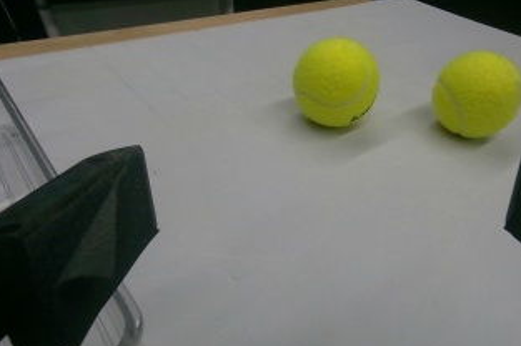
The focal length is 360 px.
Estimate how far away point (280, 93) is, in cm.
33.1
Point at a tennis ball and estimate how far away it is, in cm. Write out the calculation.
Location: (335, 75)
Opposite edges: (336, 39), (336, 127)
Size in pixels = 127 - 39 = 88 px
Real size ≈ 6.4 cm
Depth = focal length × real size / size in pixels = 360 × 6.4 / 88 = 26.2 cm
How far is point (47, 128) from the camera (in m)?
0.257
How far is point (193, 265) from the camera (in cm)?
18.0
